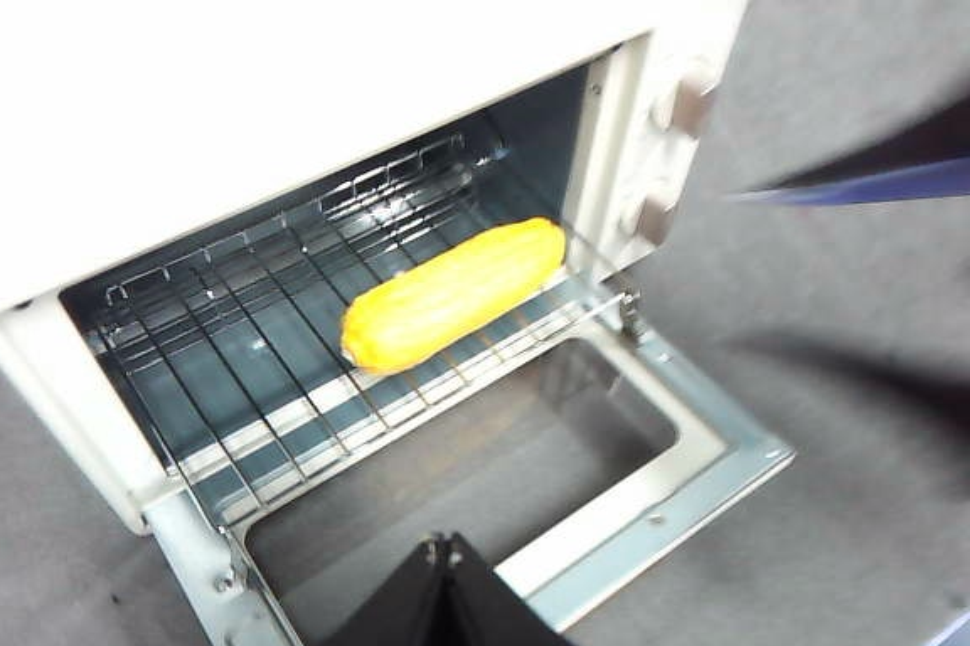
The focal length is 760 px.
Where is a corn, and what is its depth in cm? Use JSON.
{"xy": [403, 320], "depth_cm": 36.4}
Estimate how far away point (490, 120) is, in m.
0.485
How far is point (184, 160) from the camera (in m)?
0.261
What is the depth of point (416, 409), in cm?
41.6
